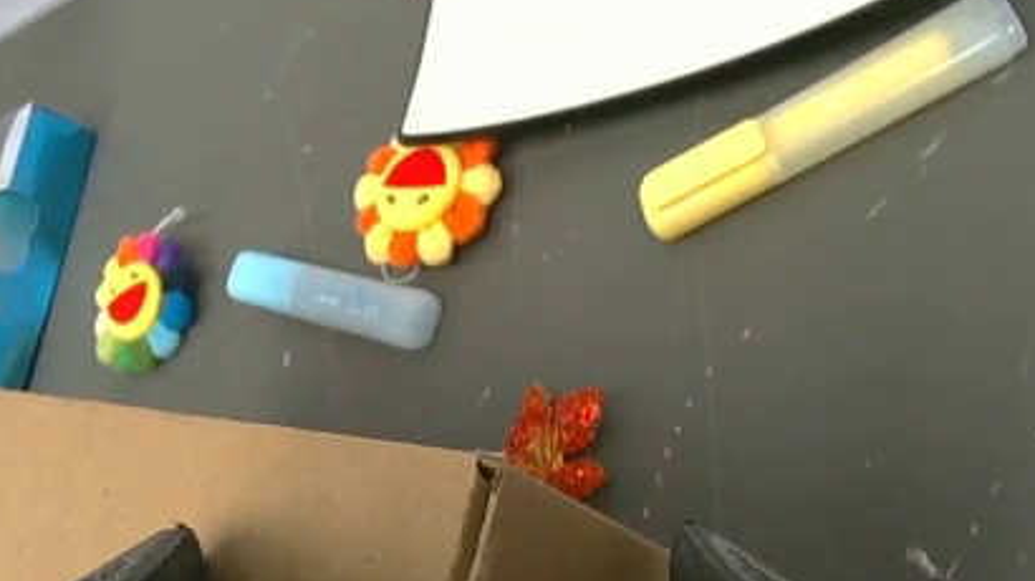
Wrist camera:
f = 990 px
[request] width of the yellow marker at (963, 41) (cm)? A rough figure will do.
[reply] roughly 2cm
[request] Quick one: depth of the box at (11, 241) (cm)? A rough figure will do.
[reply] roughly 56cm
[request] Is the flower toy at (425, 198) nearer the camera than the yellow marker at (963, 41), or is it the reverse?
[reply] the yellow marker
